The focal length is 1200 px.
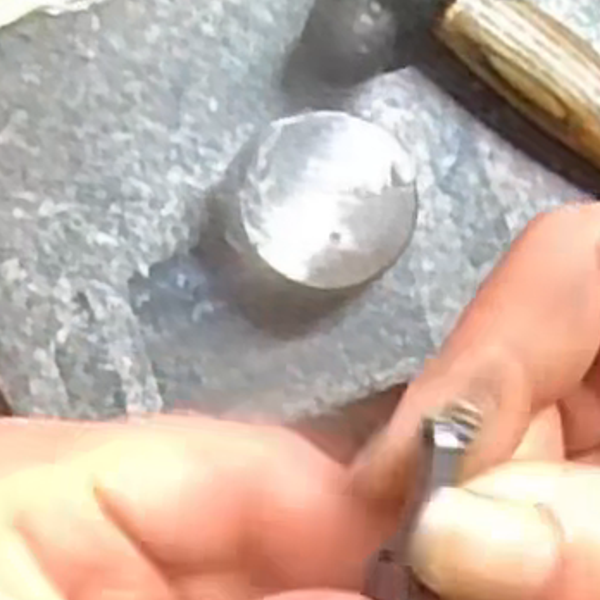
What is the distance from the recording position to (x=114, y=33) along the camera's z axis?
247 millimetres

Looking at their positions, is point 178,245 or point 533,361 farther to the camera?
point 178,245

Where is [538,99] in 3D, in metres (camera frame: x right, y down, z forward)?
(0.048, -0.040, 0.238)

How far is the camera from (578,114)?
23.8 centimetres

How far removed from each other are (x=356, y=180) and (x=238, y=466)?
0.081 metres

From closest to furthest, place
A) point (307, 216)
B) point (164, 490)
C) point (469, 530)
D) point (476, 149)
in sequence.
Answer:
point (469, 530) → point (164, 490) → point (307, 216) → point (476, 149)

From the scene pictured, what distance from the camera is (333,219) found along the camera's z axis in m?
0.227

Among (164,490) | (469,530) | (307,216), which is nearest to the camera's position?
(469,530)

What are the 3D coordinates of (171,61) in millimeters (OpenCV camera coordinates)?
(-27, -49, 248)

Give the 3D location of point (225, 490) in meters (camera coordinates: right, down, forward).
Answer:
(-0.010, 0.026, 0.163)

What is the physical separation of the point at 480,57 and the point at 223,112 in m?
0.054

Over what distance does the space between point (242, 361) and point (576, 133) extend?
0.268 feet

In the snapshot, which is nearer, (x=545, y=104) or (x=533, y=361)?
(x=533, y=361)

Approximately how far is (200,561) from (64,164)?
0.346 ft

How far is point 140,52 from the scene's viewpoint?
9.74 inches

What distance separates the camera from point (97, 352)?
24.3 cm

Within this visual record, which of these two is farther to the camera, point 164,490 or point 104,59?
point 104,59

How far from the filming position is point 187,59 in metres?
0.248

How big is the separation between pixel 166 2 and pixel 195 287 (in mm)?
59

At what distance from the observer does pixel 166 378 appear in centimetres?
24.3

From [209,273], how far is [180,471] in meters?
0.087

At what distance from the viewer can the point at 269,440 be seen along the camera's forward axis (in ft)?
0.551

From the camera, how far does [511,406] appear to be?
0.509ft
